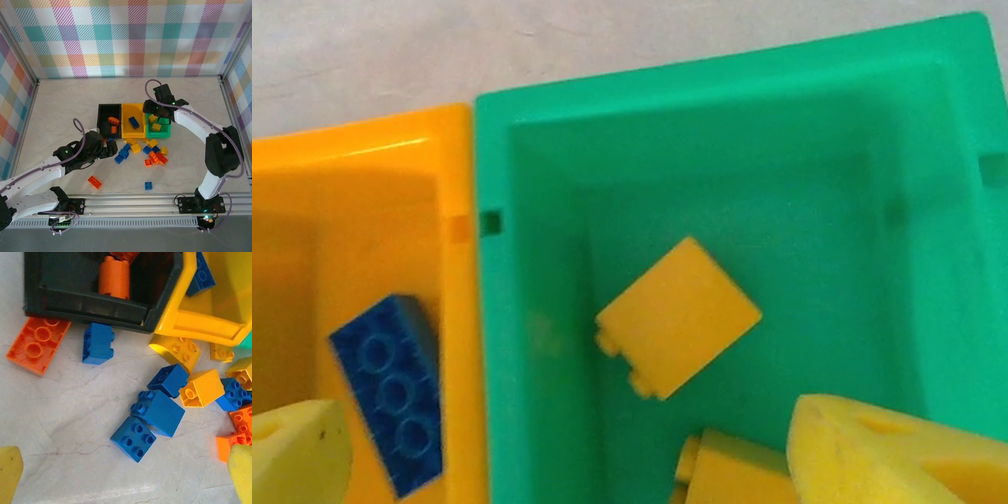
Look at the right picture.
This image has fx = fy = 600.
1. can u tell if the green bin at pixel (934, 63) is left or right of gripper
right
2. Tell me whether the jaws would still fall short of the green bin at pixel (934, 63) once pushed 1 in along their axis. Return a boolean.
True
